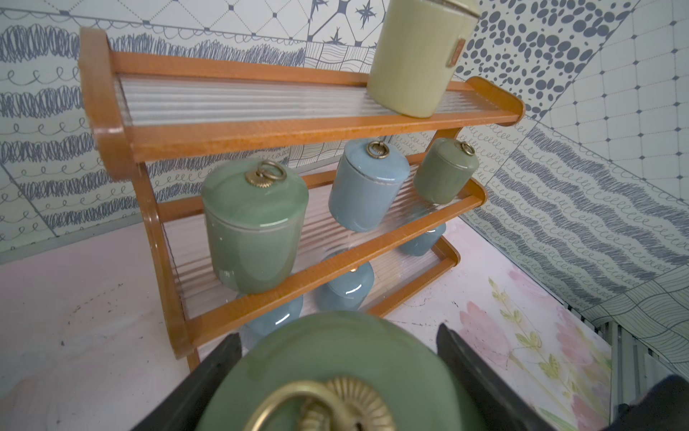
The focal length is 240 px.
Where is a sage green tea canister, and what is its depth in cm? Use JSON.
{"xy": [254, 195], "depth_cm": 17.3}
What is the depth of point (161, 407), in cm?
6.2
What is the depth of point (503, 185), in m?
0.644
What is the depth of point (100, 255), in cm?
34.9
